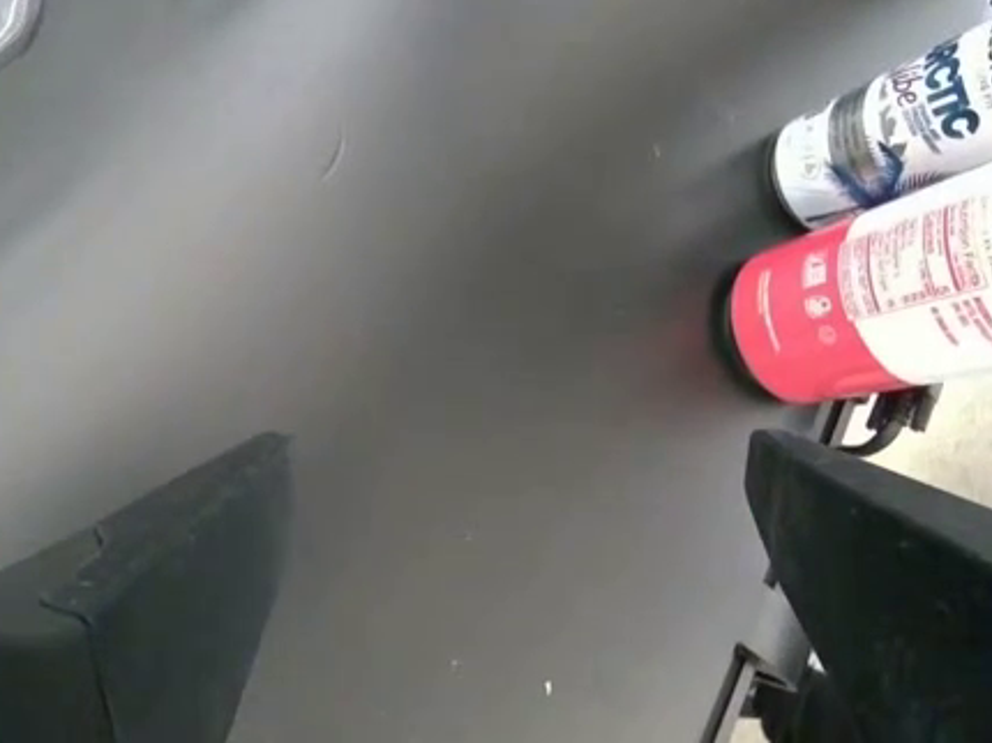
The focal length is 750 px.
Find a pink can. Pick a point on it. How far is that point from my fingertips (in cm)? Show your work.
Where the fingertips would meet: pixel (520, 467), depth ≈ 11.0 cm
Pink can: pixel (942, 284), depth ≈ 22.4 cm
Ahead = object depth − fingertip depth = 22.4 − 11.0 = 11.4 cm
Right of the fingertips ≈ 13.8 cm
Down from the fingertips ≈ -3.5 cm
Total distance = √(ahead² + right² + down²) = √(11.4² + 13.8² + (-3.5)²) = 18.2 cm
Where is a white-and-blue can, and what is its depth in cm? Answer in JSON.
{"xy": [977, 84], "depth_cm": 25.3}
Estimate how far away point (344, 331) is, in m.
0.244
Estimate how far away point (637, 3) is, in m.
0.317
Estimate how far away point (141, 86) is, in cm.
22.9
